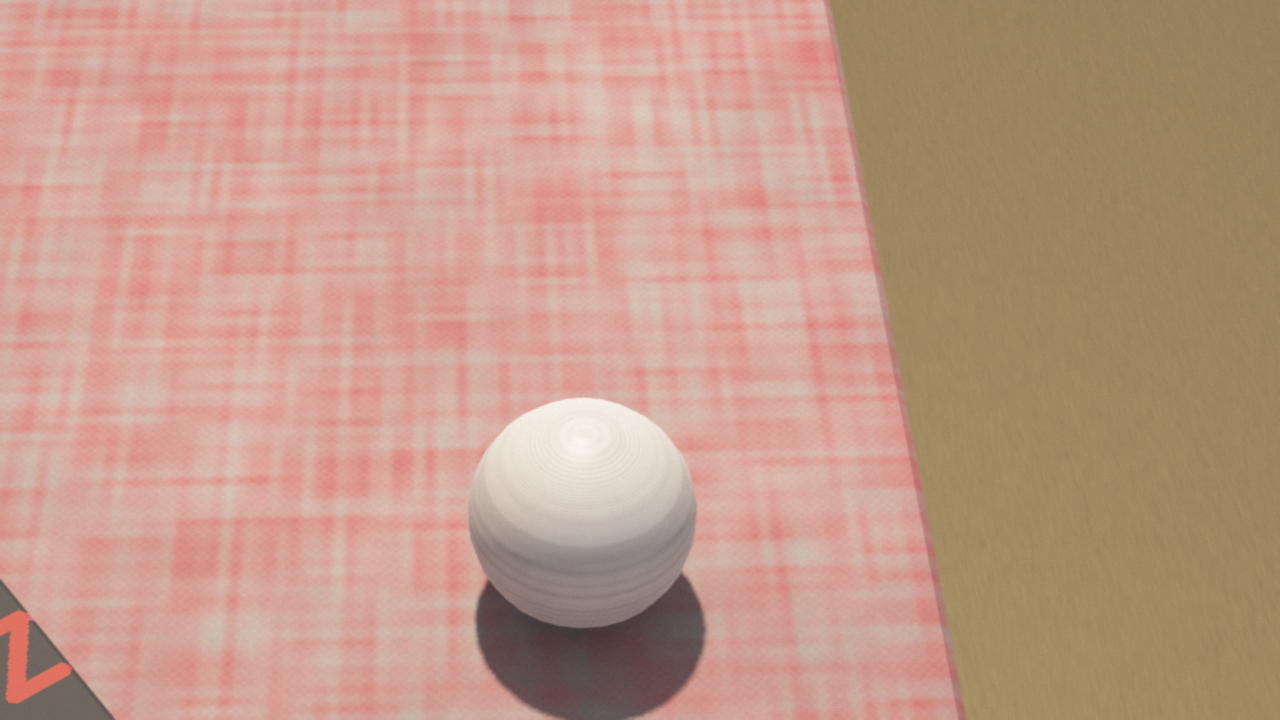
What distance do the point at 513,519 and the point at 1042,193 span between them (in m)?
1.126

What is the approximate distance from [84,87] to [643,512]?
211mm

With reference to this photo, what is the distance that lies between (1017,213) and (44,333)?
41.68 inches

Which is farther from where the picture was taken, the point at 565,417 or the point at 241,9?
the point at 241,9

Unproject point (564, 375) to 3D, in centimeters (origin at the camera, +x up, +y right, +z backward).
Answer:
(-0.3, -1.6, -51.0)

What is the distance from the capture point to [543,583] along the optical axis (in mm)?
438

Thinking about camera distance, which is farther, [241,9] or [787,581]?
[241,9]

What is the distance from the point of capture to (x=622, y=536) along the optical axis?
43.4cm

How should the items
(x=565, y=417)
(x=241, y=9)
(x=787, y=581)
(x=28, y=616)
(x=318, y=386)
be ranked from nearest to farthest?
(x=28, y=616), (x=565, y=417), (x=787, y=581), (x=318, y=386), (x=241, y=9)

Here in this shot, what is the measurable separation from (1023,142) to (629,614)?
3.775ft

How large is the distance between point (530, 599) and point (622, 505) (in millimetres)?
25

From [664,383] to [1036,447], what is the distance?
2.895 feet

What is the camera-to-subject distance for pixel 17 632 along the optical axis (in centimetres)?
35.4

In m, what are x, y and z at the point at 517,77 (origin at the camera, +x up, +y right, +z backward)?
(0.068, -0.029, -0.581)

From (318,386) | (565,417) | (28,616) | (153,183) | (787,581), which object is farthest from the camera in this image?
(153,183)

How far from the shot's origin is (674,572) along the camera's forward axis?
44.7 centimetres

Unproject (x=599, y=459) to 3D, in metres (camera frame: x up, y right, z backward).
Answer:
(-0.018, -0.007, -0.436)

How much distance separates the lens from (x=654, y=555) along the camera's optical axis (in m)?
0.439

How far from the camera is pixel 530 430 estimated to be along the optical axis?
1.453 ft

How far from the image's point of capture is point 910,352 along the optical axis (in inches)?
55.68

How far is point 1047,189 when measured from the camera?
152.3cm

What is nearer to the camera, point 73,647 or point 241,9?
point 73,647

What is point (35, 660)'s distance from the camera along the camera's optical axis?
0.350 m
